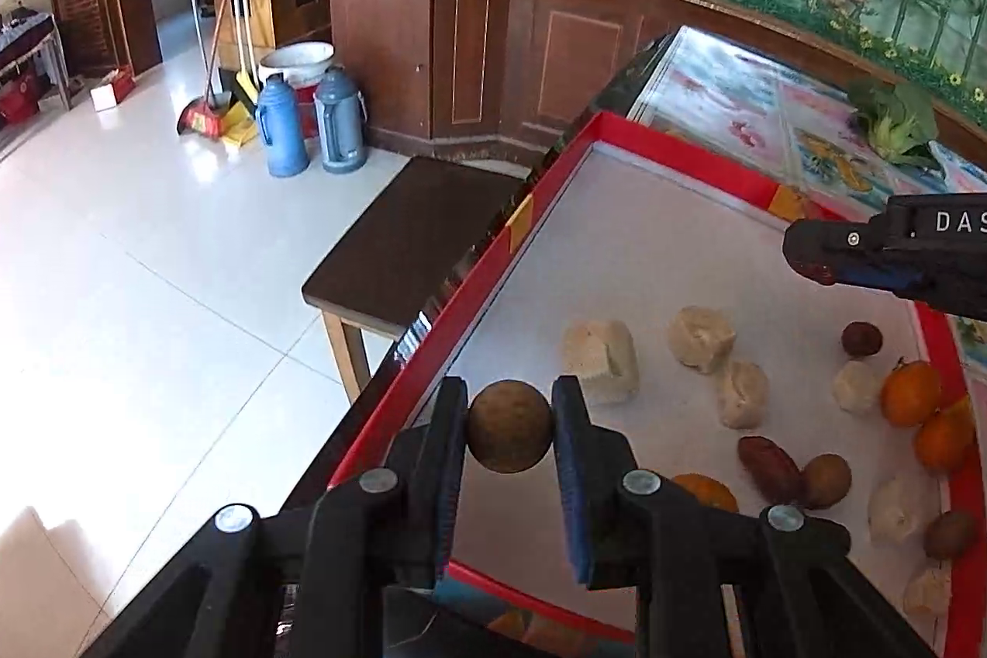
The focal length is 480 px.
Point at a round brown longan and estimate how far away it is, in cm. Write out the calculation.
Position in the image: (509, 425)
Edges: (510, 379), (510, 474)
Size in pixels = 474 - 379 = 95 px
Actual size ≈ 2.2 cm
Depth = focal length × actual size / size in pixels = 480 × 2.2 / 95 = 11.1 cm
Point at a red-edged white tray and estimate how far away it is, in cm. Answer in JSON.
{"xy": [667, 258], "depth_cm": 22.3}
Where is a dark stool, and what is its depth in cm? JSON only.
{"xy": [411, 243], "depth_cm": 60.5}
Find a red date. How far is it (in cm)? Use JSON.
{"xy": [767, 468], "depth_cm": 13.6}
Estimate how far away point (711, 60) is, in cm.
51.0
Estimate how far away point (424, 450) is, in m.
0.087
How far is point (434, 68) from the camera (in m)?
1.346
